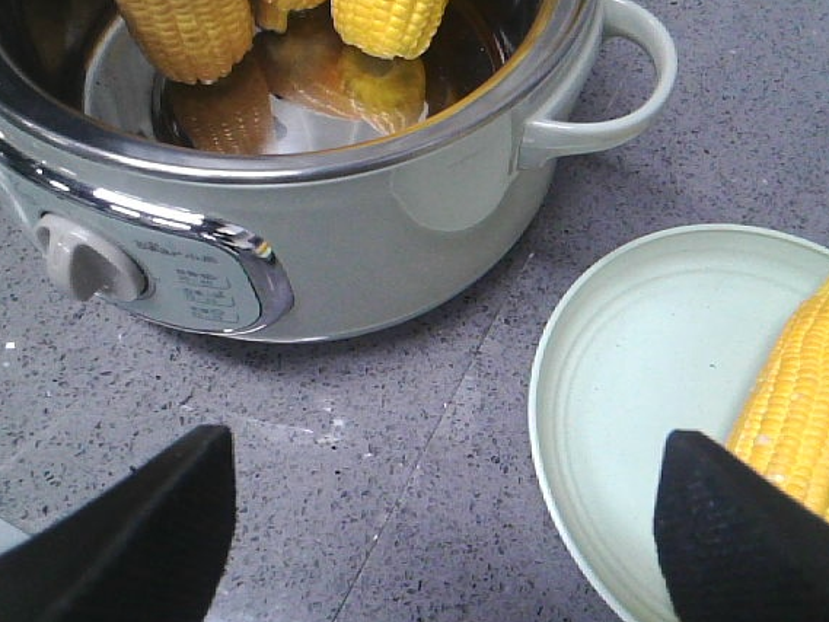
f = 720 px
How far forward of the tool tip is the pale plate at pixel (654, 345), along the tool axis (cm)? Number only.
20.3
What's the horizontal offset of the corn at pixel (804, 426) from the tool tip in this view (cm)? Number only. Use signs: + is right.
13.6
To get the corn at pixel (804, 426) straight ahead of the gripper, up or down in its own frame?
down
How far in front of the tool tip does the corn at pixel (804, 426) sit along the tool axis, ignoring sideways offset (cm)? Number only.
14.0
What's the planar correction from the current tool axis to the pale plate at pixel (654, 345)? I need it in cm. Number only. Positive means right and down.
9.5, 6.9
